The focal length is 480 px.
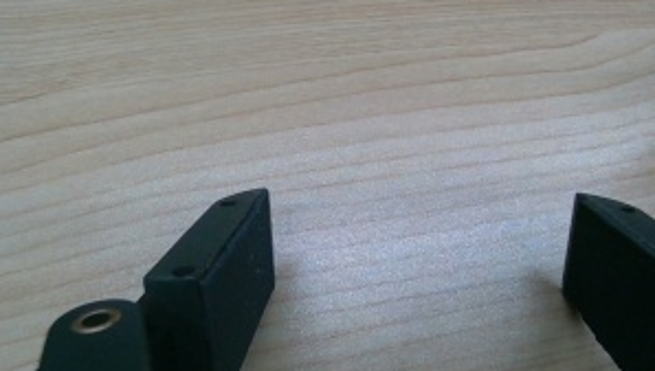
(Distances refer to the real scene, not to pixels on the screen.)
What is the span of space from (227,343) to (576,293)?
0.07 metres

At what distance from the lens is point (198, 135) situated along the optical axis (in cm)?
13.4

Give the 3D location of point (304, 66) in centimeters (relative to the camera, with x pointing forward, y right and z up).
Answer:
(14.4, -0.6, 3.5)

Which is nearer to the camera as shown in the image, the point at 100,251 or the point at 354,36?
the point at 100,251

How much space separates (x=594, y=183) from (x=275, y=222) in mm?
82

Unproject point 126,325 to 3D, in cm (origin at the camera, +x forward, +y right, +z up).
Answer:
(6.3, -2.6, -1.8)

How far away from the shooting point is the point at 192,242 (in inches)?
3.02

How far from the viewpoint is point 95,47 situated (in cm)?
15.3

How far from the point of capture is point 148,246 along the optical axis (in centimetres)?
11.8

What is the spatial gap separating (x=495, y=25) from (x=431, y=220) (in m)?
0.07

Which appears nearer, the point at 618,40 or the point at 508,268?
the point at 508,268

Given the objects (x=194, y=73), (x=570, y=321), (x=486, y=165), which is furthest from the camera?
(x=194, y=73)

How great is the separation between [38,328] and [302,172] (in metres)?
0.07

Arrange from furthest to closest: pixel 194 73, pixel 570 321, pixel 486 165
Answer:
pixel 194 73 → pixel 486 165 → pixel 570 321

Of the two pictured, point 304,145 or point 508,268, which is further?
point 304,145

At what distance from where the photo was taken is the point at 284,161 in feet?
0.42

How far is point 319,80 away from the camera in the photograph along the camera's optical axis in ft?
0.46

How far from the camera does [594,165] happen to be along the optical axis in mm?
120

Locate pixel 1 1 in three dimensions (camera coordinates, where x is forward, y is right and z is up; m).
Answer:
(0.167, -0.105, 0.060)

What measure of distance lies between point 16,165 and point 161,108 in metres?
0.04

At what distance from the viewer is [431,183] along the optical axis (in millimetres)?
121

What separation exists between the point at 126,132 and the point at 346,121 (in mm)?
60

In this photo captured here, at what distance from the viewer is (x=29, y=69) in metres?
0.15
